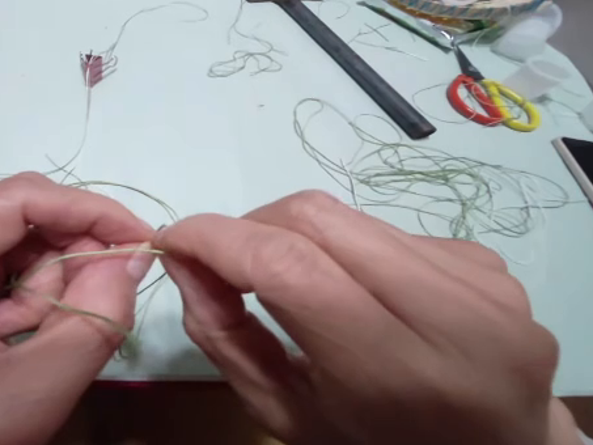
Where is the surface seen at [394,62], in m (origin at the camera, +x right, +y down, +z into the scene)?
(0.113, -0.235, 0.470)

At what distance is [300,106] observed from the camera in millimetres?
380

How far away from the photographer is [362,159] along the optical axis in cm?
37.2

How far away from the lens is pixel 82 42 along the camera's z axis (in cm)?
32.2

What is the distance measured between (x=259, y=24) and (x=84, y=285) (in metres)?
0.450

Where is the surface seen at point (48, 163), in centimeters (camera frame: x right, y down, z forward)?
(-17.3, -4.8, 26.1)

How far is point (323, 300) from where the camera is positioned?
0.091 meters

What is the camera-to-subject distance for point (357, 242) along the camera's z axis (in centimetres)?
10.1

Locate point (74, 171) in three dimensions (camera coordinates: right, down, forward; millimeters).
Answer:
(-154, -41, 268)

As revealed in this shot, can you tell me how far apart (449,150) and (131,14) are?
0.363 metres

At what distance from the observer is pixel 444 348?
101 millimetres

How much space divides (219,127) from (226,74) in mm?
89

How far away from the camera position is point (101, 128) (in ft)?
0.942

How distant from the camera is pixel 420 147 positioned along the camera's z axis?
408 millimetres

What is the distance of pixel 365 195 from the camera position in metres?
0.354
